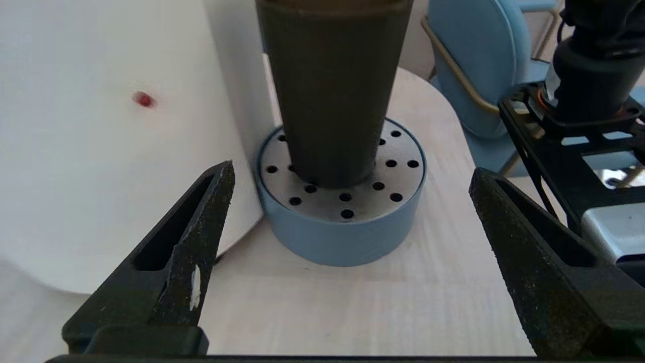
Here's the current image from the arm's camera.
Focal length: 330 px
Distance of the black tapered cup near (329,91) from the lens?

16.9 centimetres.

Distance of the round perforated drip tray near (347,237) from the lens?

21.2 centimetres.

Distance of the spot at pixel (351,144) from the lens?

19.9 centimetres.

